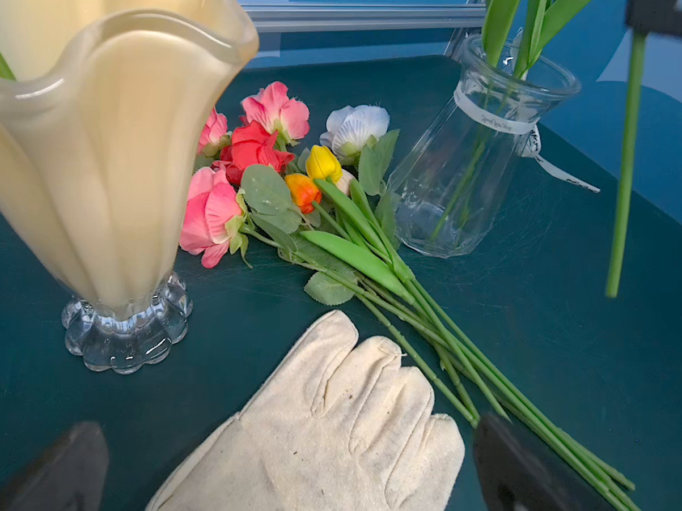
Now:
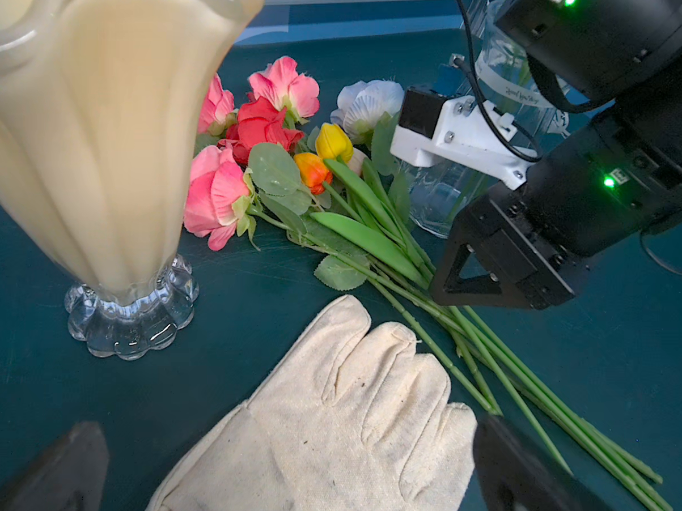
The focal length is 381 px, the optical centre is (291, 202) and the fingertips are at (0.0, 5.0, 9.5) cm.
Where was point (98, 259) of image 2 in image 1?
[100, 276]
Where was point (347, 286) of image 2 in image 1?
[336, 302]
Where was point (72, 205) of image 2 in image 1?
[80, 227]
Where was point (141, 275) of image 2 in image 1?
[138, 291]
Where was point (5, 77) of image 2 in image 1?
[35, 117]
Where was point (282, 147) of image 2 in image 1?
[273, 168]
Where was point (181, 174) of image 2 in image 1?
[179, 197]
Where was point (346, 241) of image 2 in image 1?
[335, 258]
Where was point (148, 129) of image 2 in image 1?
[152, 157]
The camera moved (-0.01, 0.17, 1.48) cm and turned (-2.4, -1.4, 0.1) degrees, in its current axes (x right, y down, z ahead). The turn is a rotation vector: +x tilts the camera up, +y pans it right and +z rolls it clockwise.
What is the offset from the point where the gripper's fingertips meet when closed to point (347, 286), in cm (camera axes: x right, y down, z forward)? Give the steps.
Same point in image 1: (336, 302)
Lens distortion: small
Without the rotation = (336, 302) rotated by (2.4, 1.4, -0.1) degrees = (345, 285)
Parallax in x = 345 - 347 = -2 px, too small to triangulate
Depth ~ 30.8 cm
Right of the camera ~ 4.5 cm
Down from the camera ~ 6.3 cm
From the fingertips = (right, down, depth) - fingertips = (4.5, 6.3, 30.8) - (0.0, 5.0, 9.5) = (4.5, 1.3, 21.3) cm
Would the fingertips close on that exact spot? no
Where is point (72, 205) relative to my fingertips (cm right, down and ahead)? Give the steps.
Same point in image 1: (80, 227)
Lens distortion: small
Without the rotation = (80, 227) rotated by (2.4, 1.4, -0.1) degrees = (92, 211)
Parallax in x = 92 - 72 = 20 px
Pixels from centre = 92 - 291 = -199 px
Depth = (focal length * move right - pixels from centre * move ahead) / parallax = (381 * (-0.01) - (-199) * 1.48) / 20 = (-3.81 - (-294.52)) / 20 = 290.71 / 20 = 14.5 cm
Right of the camera = (x - centre x) * depth / focal length = (72 - 291) * 14.5 / 381 = -8.3 cm
Down from the camera = (y - centre y) * depth / focal length = (205 - 202) * 14.5 / 381 = 0.1 cm
From the fingertips = (right, down, depth) - fingertips = (-8.3, 0.1, 14.5) - (0.0, 5.0, 9.5) = (-8.3, -4.9, 5.0) cm
Would the fingertips close on that exact spot? no
